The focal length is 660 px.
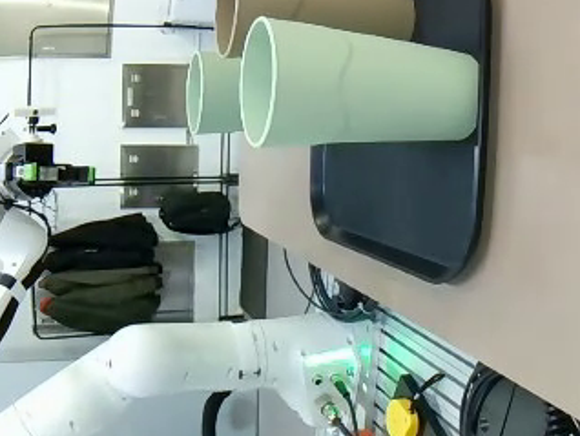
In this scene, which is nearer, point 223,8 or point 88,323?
point 223,8

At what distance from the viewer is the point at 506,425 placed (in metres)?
0.626

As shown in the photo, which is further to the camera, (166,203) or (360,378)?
(166,203)

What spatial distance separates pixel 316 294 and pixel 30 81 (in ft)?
11.656

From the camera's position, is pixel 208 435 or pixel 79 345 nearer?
pixel 208 435

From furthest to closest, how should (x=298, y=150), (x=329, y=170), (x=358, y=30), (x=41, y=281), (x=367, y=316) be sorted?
(x=41, y=281)
(x=367, y=316)
(x=298, y=150)
(x=329, y=170)
(x=358, y=30)

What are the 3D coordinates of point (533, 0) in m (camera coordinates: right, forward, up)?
(0.157, 0.401, 0.147)

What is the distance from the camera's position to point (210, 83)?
0.628 meters

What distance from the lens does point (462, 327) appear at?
488 mm

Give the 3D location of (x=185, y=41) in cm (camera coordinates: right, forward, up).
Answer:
(-70.0, 431.5, 119.8)

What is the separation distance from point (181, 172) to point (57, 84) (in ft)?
3.354

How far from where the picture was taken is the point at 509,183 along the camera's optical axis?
434 millimetres

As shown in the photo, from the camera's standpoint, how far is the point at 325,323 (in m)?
1.027

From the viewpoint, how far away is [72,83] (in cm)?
413.7

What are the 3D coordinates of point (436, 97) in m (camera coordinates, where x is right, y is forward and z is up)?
(0.099, 0.438, 0.083)

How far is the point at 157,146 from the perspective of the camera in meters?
4.332

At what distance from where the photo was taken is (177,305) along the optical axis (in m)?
4.494

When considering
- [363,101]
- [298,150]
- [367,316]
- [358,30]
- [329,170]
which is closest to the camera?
[363,101]

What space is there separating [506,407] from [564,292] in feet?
0.971

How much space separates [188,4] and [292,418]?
2.721m

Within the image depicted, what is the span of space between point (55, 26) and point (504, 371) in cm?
424.3

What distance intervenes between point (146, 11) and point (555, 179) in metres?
4.224

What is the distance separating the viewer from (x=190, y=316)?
4.525 metres
